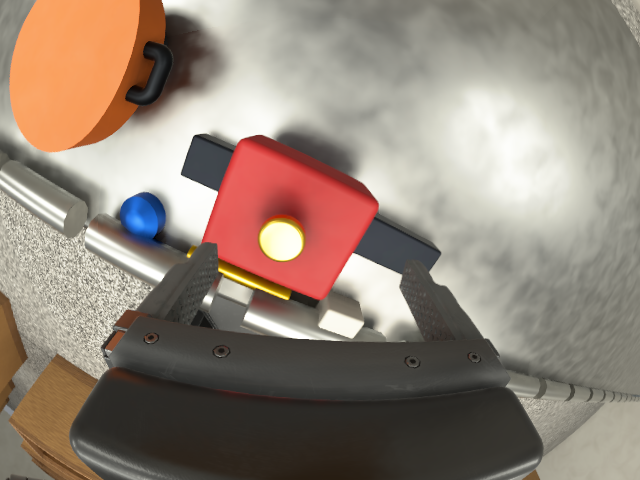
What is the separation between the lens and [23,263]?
1342 millimetres

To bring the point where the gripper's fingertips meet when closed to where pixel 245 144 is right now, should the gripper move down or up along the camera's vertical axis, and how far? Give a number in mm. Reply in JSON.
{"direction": "up", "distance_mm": 96}

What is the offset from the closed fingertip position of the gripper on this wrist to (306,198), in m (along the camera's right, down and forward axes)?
(-0.007, -0.052, 0.080)

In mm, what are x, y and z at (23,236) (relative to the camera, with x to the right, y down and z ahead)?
(-2179, -26, 1254)

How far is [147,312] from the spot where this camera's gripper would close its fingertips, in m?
0.095

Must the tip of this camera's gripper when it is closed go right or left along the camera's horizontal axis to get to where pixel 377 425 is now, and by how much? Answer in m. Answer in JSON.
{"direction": "right", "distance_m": 0.017}

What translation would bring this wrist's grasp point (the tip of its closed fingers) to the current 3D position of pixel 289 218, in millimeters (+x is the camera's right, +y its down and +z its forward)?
(-19, -33, 59)

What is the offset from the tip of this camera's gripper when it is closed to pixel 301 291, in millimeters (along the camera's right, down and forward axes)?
(-14, 36, 118)

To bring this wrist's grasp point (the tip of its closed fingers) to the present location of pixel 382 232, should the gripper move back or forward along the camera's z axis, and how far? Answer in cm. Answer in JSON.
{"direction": "forward", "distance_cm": 19.0}

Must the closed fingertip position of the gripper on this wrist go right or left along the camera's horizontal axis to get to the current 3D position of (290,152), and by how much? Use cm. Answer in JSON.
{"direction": "left", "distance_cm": 2.3}

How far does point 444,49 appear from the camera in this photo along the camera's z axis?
291mm

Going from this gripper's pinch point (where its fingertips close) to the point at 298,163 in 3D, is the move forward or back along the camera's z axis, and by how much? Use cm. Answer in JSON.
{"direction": "forward", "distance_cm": 7.1}

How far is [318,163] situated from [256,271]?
125 mm

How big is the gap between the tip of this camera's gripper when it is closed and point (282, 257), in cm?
7.3

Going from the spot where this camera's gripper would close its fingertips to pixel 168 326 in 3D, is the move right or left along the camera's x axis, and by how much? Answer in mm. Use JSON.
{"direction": "left", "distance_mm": 38}

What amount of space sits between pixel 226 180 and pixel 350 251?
13.1 cm

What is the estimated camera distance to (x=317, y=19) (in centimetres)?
27.7

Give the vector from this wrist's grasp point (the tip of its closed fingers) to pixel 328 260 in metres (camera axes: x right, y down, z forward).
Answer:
(0.013, 0.004, 0.104)

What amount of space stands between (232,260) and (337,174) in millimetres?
133

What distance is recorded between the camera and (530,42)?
0.273 m
